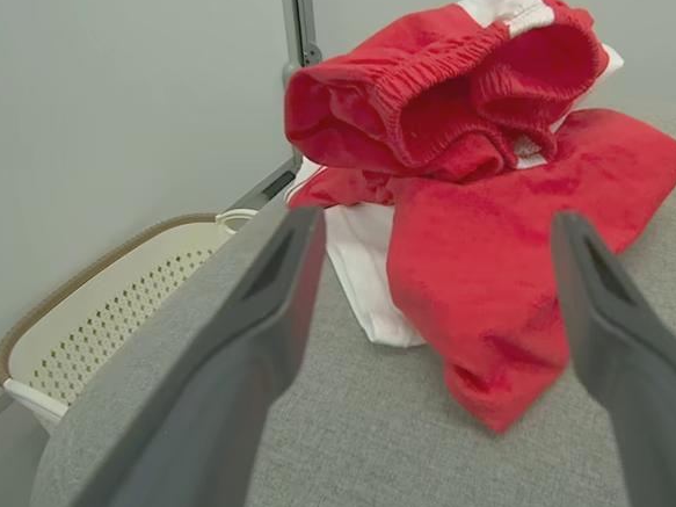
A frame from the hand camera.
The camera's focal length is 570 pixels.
Let me know whether the garment near x=491, y=182 is farther from the camera than 0.13 m. Write 1 for yes and 0 for no.
Answer: 1
distance the spot at pixel x=557, y=362 and the garment near x=491, y=182
Give it in metres. Digits only.
Answer: 0.094
Is it the spot at pixel x=195, y=212 or the spot at pixel x=557, y=362 that's closer to the camera?
Answer: spot at pixel x=557, y=362
For this image, determine the depth of the spot at pixel x=393, y=138. Give it in metres. Digits only.
Answer: 0.265
What depth would a depth sensor at the camera report for the spot at pixel x=307, y=51? Give it in metres. Digits only.
Answer: 1.039
Where along the depth axis is the spot at pixel x=115, y=398, counting from the camera? Give it in metres. Digits only.
Answer: 0.292
Is the spot at pixel x=361, y=337 farther from the camera than the spot at pixel x=451, y=436, or is it the other way around?
Answer: spot at pixel x=361, y=337
